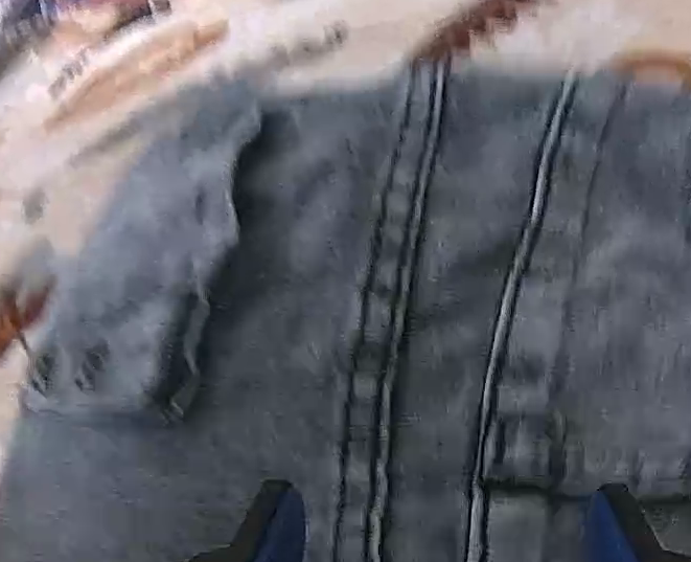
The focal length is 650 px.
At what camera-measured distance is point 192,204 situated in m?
0.177

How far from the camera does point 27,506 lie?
150mm

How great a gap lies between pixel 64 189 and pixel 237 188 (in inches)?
10.22

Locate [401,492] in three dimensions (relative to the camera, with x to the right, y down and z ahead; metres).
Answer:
(0.011, 0.044, 0.127)

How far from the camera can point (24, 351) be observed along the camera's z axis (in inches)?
11.24

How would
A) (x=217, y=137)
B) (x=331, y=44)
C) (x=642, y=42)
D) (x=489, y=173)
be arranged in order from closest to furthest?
(x=489, y=173)
(x=217, y=137)
(x=642, y=42)
(x=331, y=44)

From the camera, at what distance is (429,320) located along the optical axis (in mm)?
148

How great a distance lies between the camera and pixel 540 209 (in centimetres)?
16.1

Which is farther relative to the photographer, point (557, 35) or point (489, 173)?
point (557, 35)

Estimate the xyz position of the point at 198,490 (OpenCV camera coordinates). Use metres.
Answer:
(-0.033, 0.045, 0.133)

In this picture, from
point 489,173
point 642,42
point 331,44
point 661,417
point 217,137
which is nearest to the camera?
point 661,417

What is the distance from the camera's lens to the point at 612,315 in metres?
0.145

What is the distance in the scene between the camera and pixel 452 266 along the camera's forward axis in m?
0.154

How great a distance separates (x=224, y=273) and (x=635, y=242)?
4.19 inches

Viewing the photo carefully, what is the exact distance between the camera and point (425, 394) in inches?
5.49

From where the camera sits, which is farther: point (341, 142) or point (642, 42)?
point (642, 42)

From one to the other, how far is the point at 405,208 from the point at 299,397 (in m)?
0.054

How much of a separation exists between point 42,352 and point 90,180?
0.219 meters

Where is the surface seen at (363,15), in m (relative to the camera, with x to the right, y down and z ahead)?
(0.008, -0.177, 0.404)

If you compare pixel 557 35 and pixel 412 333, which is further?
pixel 557 35

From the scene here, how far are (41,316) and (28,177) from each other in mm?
169

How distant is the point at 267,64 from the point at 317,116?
0.769 feet

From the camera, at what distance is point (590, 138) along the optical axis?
173mm
